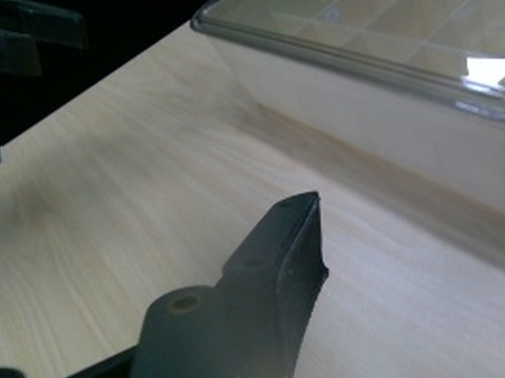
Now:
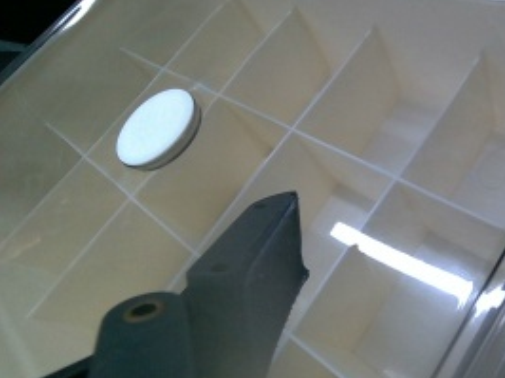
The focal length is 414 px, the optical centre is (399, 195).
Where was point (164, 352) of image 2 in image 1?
on the gripper
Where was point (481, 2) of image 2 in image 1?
out of view
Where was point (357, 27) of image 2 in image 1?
out of view
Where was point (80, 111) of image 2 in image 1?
[293, 9]
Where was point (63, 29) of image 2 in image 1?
out of view
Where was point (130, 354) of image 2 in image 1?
on the gripper
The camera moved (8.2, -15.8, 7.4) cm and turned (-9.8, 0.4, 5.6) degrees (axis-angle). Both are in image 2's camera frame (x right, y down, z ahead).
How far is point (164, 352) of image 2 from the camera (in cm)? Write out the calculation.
Same point in image 1: it moves with the camera, so can't triangulate
Depth by eye ≈ 5.5 cm
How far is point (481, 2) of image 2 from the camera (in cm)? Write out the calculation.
Same point in image 1: out of view, so can't triangulate
Depth by eye ≈ 14.5 cm
